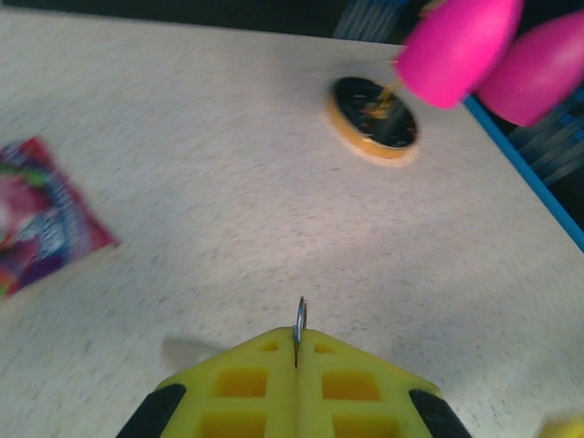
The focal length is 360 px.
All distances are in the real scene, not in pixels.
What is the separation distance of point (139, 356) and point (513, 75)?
460mm

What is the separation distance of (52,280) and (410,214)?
403 millimetres

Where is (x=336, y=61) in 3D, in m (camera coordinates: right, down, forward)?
(0.077, -0.272, 0.613)

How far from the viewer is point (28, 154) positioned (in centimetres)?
30.4

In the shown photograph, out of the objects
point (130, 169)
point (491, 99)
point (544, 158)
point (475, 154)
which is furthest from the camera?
point (544, 158)

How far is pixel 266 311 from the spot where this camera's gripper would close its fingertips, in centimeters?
24.5

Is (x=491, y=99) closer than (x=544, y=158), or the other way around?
(x=491, y=99)

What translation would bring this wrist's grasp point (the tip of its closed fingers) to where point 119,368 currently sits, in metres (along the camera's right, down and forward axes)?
(-0.131, 0.078, 0.172)

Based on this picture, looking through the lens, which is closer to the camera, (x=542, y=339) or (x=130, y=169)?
(x=130, y=169)

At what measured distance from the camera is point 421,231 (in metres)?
0.464

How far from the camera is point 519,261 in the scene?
508 millimetres

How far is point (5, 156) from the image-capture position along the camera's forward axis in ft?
0.961

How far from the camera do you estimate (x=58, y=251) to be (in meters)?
0.270

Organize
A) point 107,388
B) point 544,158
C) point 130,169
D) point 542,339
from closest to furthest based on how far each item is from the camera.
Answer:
point 107,388
point 130,169
point 542,339
point 544,158

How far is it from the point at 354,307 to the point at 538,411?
0.236 m

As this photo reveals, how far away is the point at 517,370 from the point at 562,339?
107mm

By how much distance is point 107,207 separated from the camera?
0.327 meters

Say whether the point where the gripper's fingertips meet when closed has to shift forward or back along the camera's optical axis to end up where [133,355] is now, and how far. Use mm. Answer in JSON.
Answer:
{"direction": "forward", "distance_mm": 180}

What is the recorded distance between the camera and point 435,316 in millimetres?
400

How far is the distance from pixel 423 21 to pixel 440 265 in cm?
27.7

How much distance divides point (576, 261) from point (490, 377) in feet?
1.028

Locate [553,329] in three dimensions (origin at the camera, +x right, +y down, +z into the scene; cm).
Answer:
(34.2, 14.6, 45.9)

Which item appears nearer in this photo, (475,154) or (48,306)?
(48,306)

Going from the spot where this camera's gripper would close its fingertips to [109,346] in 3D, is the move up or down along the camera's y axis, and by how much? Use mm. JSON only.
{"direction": "down", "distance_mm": 64}

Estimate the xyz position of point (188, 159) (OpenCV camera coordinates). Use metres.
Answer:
(-0.114, -0.065, 0.389)

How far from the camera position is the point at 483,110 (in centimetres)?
74.0

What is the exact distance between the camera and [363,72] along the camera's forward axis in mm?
628
